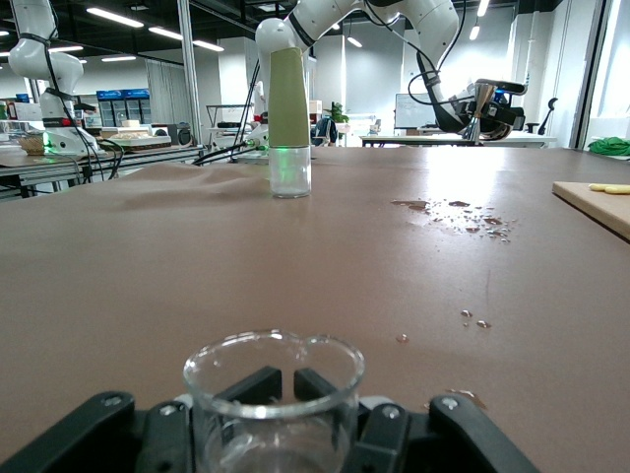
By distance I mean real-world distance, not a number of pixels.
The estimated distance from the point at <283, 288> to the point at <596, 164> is 114 cm.
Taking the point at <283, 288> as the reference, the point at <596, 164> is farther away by 76 cm.
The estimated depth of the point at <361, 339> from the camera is 23 cm.
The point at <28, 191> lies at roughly 130 cm from the camera.
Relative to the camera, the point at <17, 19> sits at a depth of 141 cm.
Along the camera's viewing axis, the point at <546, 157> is 125 cm out.
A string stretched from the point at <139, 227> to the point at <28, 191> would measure 115 cm.
